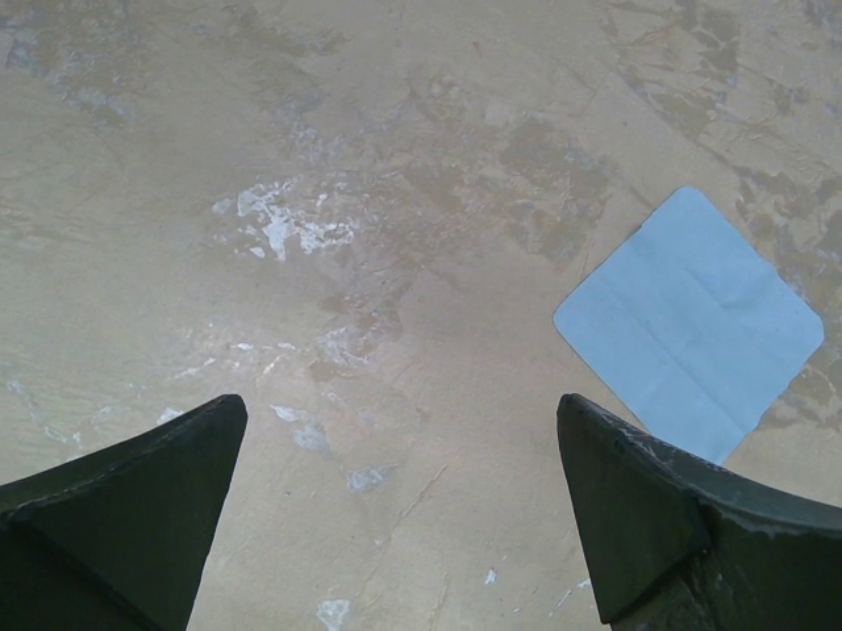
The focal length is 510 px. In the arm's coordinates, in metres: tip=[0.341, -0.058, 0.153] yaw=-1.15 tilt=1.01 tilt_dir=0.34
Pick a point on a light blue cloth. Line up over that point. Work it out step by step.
Light blue cloth: pixel (691, 327)
Going straight down, the gripper lands at: (375, 408)
Error right in the picture ≈ 0.193 m
Error up in the picture ≈ 0.049 m
Picture right, in the arm's axes = (cos(yaw), sin(yaw)) = (cos(-1.15), sin(-1.15)) = (0.408, -0.913)
Picture up, in the arm's axes = (-sin(yaw), cos(yaw)) = (0.913, 0.408)
Move = error right × picture right + error up × picture up = 0.193 × (0.408, -0.913) + 0.049 × (0.913, 0.408) = (0.123, -0.156) m
Target = tip + move = (0.341, -0.058) + (0.123, -0.156) = (0.464, -0.214) m
Length of the move = √(0.123² + (-0.156)²) = 0.199 m
Lined up to begin with (within 0.02 m)? 0.199 ≥ 0.02, so no
